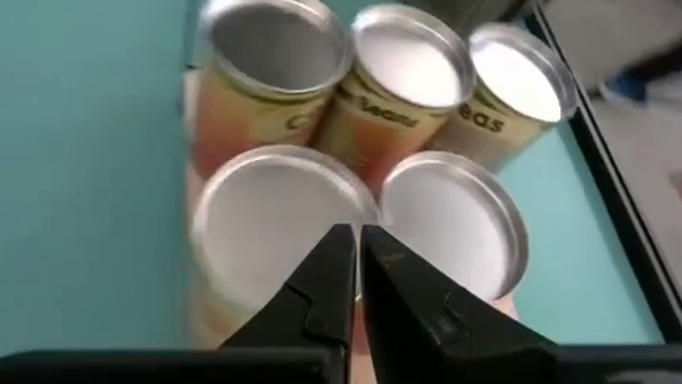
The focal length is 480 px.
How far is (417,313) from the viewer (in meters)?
0.068

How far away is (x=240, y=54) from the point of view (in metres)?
0.203

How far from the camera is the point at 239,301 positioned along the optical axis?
0.498ft

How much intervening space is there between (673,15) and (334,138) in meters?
3.128

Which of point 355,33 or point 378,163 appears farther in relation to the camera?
point 378,163

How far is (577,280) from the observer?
15.47 inches

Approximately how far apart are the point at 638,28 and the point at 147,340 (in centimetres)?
282.9

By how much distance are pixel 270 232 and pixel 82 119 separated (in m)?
0.221

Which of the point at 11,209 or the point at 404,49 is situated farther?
the point at 11,209

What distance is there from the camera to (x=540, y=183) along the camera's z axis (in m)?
0.435

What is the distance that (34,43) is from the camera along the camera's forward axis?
33.2cm

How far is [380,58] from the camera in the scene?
0.744 ft

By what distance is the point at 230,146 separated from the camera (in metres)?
0.234

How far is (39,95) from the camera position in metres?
0.314

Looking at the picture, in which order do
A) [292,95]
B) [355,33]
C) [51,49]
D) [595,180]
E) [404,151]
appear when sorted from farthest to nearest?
[595,180], [51,49], [404,151], [355,33], [292,95]

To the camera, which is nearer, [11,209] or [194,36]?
[11,209]

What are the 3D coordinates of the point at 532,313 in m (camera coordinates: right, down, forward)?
(0.140, 0.089, 0.363)

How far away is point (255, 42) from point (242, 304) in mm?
117

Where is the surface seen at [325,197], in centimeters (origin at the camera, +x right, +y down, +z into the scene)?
(-0.6, 0.2, 18.0)

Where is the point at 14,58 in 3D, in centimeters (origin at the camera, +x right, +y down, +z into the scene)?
(-22.7, -9.3, 32.1)

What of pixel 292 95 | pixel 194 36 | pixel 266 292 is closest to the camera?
pixel 266 292

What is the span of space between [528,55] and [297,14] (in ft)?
0.449
